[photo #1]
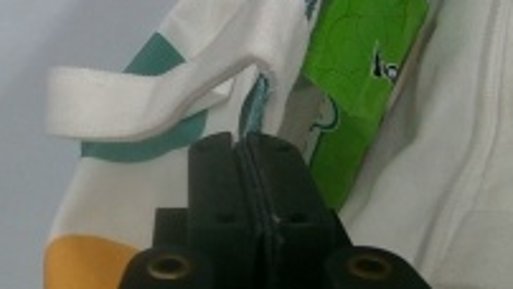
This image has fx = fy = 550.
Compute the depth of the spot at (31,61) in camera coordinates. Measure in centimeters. ~29.5 cm
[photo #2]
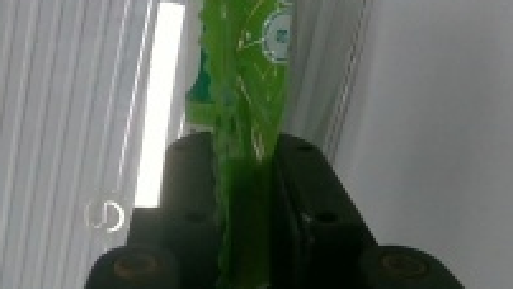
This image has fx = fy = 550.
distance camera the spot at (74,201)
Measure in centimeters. ~23.8 cm
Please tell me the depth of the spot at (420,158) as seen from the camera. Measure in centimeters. ~23.9 cm
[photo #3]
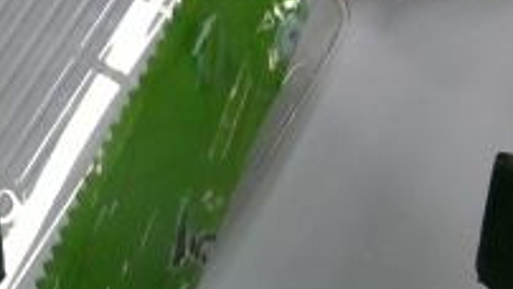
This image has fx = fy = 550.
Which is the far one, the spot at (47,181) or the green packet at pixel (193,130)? the spot at (47,181)
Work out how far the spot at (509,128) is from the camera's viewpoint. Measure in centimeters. ~26.5 cm
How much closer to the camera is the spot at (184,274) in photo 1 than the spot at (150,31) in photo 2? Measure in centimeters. 15.9 cm
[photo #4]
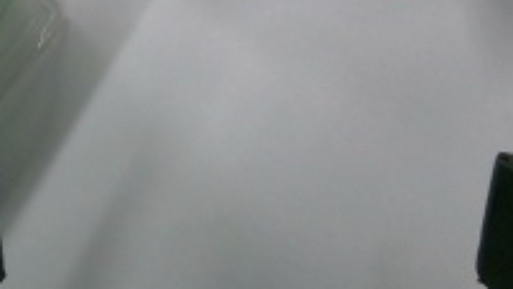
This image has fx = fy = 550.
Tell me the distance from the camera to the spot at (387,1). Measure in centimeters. ~21.3 cm
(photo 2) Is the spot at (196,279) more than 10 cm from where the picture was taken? no
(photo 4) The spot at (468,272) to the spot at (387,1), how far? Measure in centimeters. ~10.1 cm
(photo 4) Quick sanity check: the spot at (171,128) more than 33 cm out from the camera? no
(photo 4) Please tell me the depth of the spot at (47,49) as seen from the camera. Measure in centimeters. ~17.5 cm
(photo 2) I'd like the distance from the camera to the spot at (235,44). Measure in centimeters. ~9.5 cm
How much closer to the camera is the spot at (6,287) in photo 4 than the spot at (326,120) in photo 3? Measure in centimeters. 9.6 cm
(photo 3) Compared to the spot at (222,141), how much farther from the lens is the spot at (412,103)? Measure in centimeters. ~15.5 cm
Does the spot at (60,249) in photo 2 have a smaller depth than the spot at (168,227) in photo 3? no
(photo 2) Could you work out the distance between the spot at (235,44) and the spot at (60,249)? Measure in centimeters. ~18.2 cm
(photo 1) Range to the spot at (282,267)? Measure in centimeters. ~7.9 cm
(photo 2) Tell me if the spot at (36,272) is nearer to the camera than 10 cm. no
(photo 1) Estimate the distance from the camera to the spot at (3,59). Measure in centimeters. ~29.3 cm
